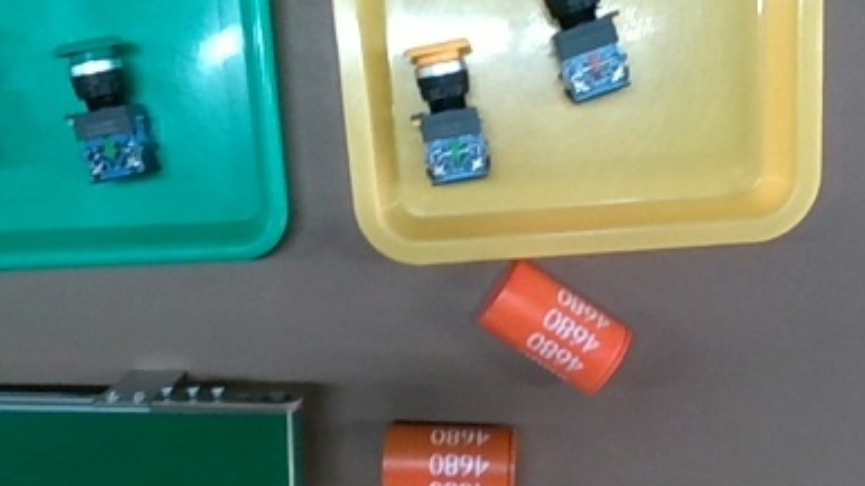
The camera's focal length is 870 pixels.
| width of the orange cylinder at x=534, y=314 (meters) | 0.044 |
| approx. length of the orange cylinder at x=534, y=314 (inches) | 3.3 |
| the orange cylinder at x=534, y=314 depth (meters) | 0.499 |
